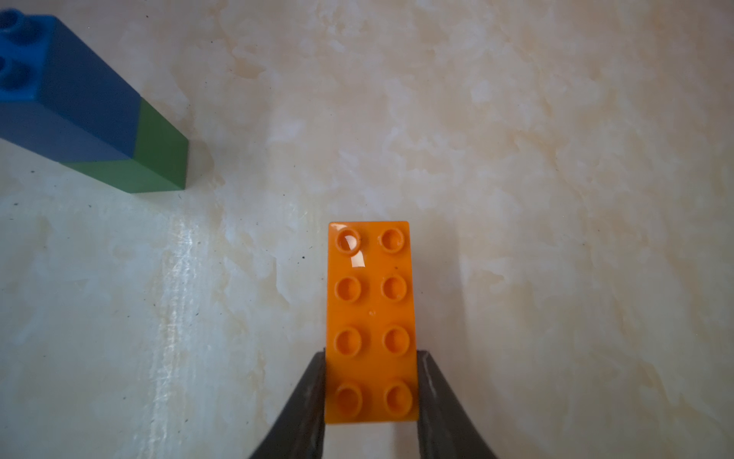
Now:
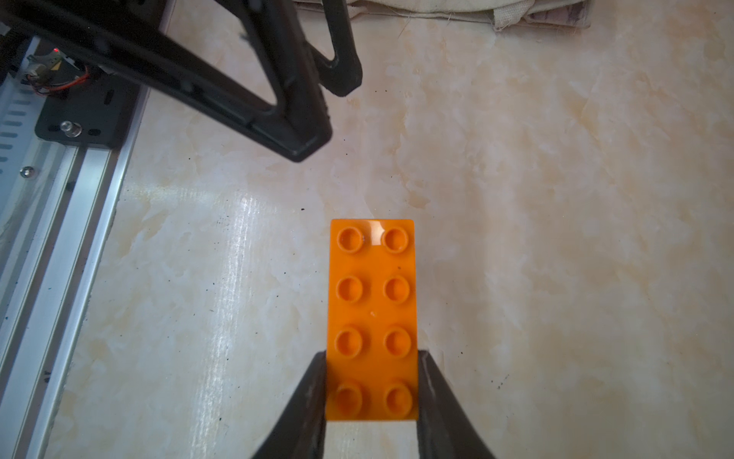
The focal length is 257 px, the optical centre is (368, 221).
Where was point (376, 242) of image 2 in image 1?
moved
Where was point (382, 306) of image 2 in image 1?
moved
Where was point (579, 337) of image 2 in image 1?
[469, 227]
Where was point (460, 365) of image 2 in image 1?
[300, 276]
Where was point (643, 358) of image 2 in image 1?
[551, 246]
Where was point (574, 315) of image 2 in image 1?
[461, 200]
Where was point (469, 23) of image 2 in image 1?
out of view
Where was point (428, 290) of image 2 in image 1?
[258, 181]
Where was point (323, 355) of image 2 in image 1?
on the gripper
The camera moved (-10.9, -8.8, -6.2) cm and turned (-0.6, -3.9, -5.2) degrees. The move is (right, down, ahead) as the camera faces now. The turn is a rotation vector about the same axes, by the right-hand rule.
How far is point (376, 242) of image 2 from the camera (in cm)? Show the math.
Same point in image 1: it moved, so can't triangulate
Depth ≈ 9.1 cm
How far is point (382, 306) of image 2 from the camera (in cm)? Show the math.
Same point in image 1: it moved, so can't triangulate
Depth ≈ 8.7 cm
